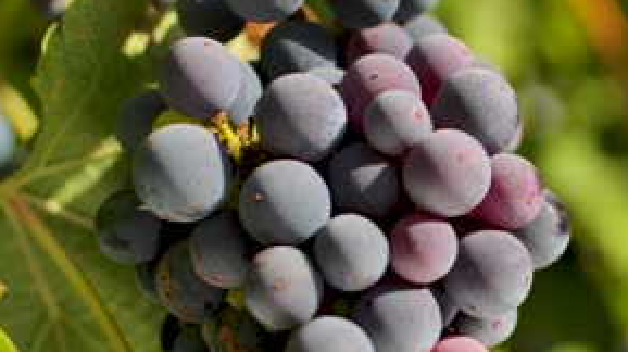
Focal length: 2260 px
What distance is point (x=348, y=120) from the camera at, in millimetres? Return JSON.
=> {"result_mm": 346}
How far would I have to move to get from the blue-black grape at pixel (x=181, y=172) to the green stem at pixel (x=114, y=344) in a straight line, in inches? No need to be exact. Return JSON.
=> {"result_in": 2}
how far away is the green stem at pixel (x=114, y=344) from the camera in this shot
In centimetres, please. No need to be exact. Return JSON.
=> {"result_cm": 36}
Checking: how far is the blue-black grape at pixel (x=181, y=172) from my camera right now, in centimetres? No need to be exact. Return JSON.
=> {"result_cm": 33}
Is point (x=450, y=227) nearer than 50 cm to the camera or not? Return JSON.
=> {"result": true}
